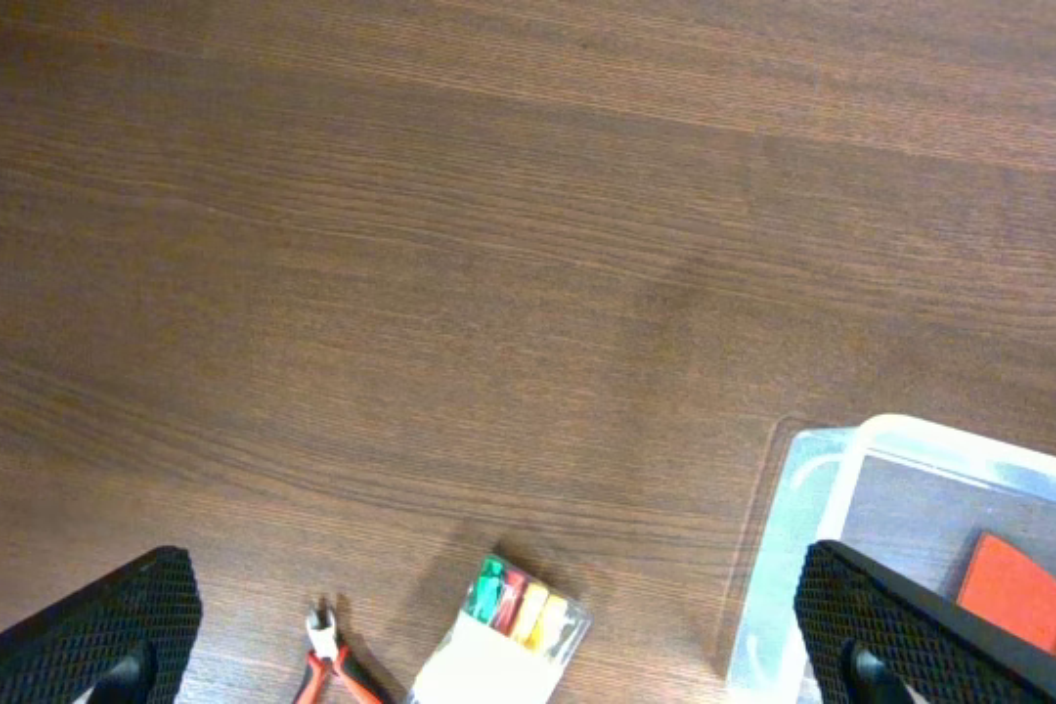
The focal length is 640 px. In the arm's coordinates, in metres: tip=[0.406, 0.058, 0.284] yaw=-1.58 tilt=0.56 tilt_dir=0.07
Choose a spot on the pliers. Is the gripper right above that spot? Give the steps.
Pliers: at (329, 658)
Going straight down, the gripper lands at: (525, 459)
Error right in the picture ≈ -0.116 m
Error up in the picture ≈ -0.118 m
Picture right, in the arm's axes = (cos(yaw), sin(yaw)) = (cos(-1.58), sin(-1.58)) = (-0.009, -1.000)
Picture up, in the arm's axes = (-sin(yaw), cos(yaw)) = (1.000, -0.009)
Move = error right × picture right + error up × picture up = -0.116 × (-0.009, -1.000) + (-0.118) × (1.000, -0.009) = (-0.117, 0.117) m
Target = tip + move = (0.406, 0.058) + (-0.117, 0.117) = (0.289, 0.175) m
Distance to move = √((-0.117)² + 0.117²) = 0.165 m
Lined up (within 0.02 m)? 0.165 ≥ 0.02, so no
